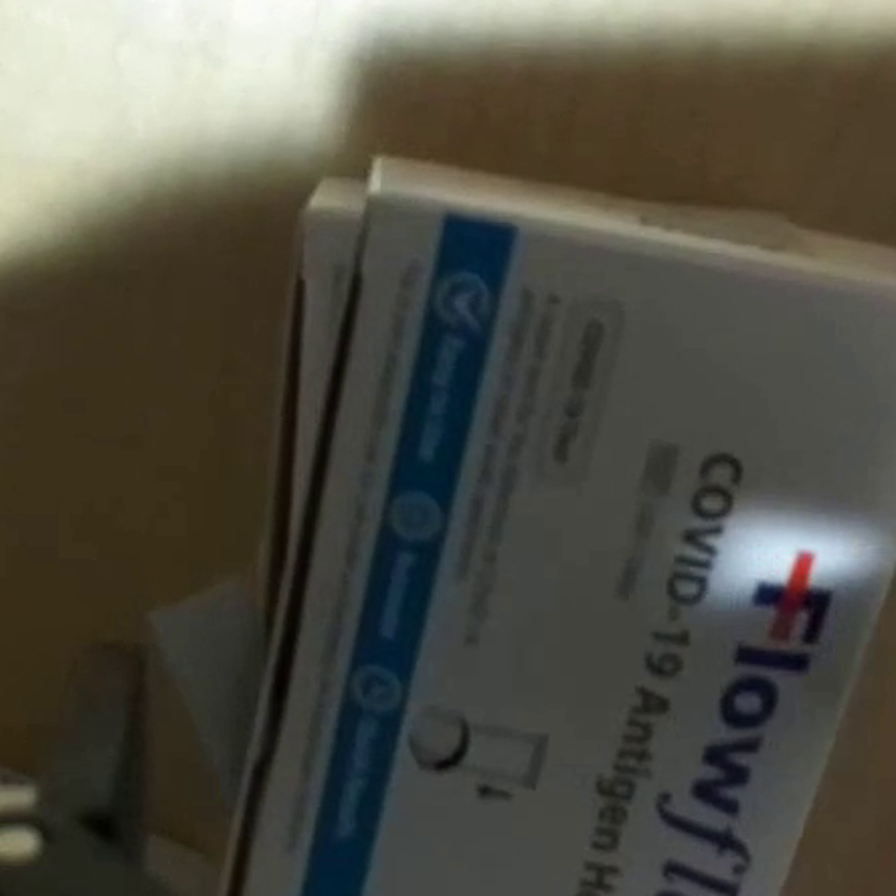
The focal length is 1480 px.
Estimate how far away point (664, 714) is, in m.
0.17
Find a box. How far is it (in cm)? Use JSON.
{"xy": [634, 391], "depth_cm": 15.7}
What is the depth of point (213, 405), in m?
0.23
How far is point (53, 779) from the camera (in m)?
0.13
